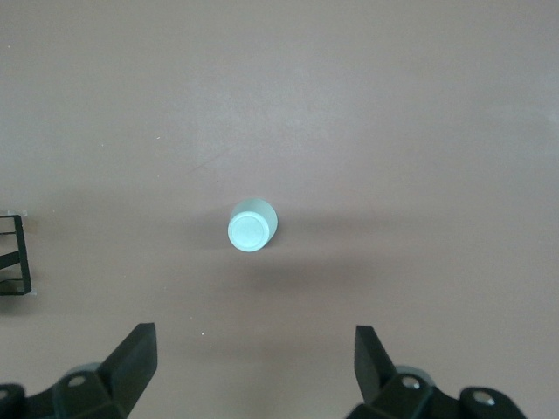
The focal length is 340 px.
| fingertip-to-light blue cup distance | 29.7 cm |
